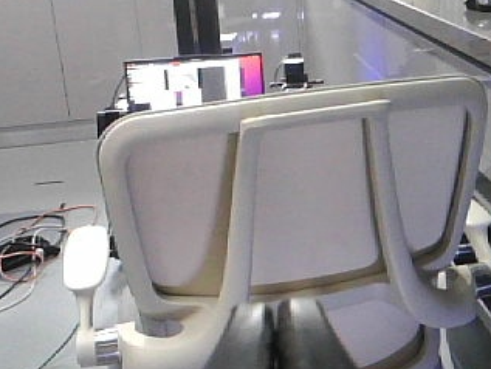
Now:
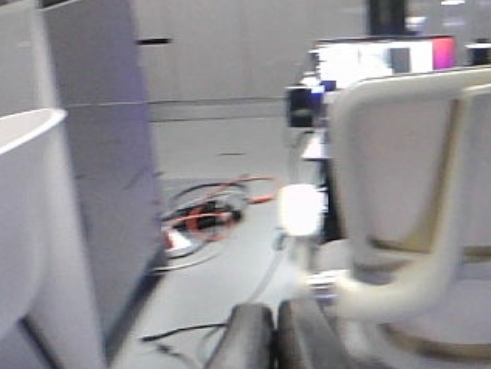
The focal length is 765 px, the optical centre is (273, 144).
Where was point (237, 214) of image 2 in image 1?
[52, 249]
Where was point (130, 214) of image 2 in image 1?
out of view
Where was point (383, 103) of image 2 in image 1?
[158, 139]
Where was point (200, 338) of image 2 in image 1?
out of view
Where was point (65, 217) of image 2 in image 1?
out of view
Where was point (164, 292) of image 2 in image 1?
out of view
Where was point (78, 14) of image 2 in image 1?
out of view
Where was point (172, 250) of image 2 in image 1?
out of view
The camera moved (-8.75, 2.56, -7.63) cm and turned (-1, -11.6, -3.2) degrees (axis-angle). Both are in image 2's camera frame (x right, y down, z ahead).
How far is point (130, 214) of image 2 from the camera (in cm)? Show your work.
Same point in image 1: out of view, so can't triangulate
Depth ≈ 220.4 cm
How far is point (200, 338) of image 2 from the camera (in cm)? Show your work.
Same point in image 1: out of view, so can't triangulate
Depth ≈ 205.8 cm
